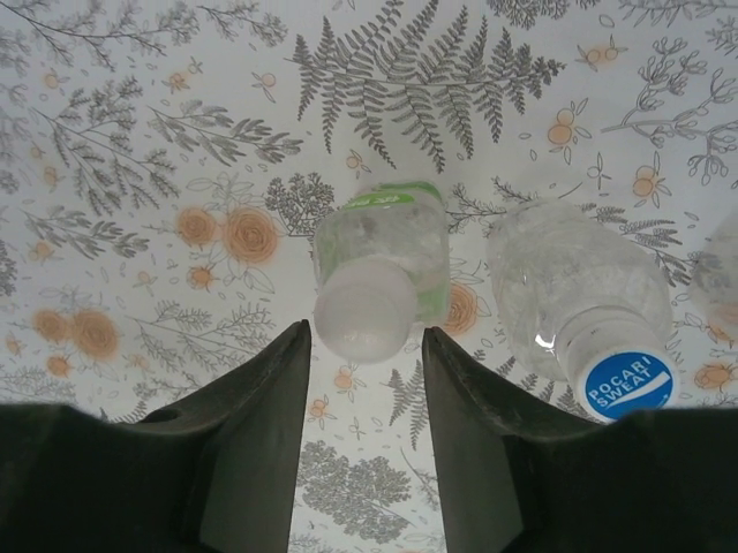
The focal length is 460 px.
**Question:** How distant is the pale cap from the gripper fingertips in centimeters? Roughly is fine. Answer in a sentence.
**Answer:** The distance from the fingertips to the pale cap is 1cm.

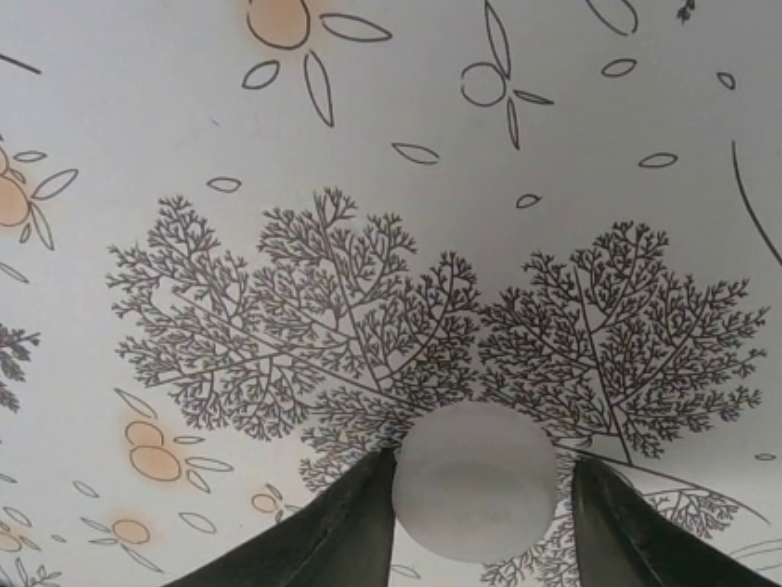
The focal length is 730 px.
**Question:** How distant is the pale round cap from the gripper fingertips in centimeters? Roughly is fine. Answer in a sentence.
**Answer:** The distance from the fingertips to the pale round cap is 1cm.

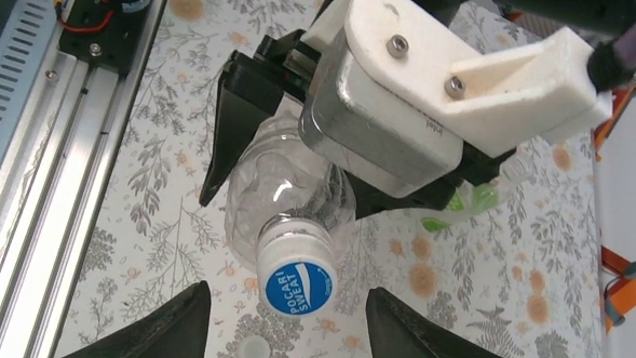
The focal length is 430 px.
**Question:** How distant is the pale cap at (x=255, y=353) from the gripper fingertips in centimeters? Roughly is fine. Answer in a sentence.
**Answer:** The distance from the fingertips to the pale cap at (x=255, y=353) is 30cm.

